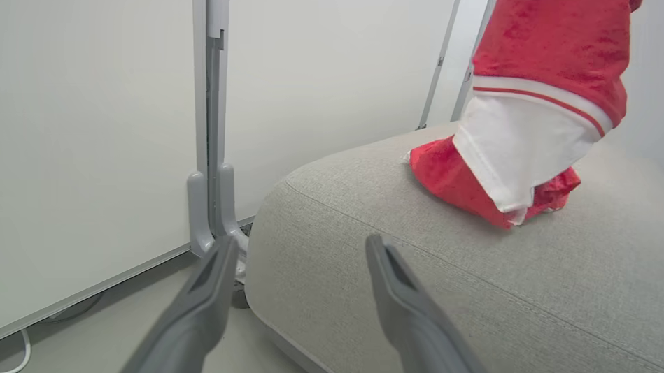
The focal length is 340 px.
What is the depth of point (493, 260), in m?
0.33
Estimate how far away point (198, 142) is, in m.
0.66
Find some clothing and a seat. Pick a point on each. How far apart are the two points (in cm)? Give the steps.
Clothing: pixel (551, 49), depth ≈ 30.1 cm
Seat: pixel (529, 313), depth ≈ 29.8 cm
Gap in the image plane ≈ 24.1 cm
Depth gap = 30.1 - 29.8 = 0.3 cm
Total distance = √(gap in the image plane² + depth gap²) = √(24.1² + 0.3²) = 24.1 cm
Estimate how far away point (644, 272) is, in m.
0.32
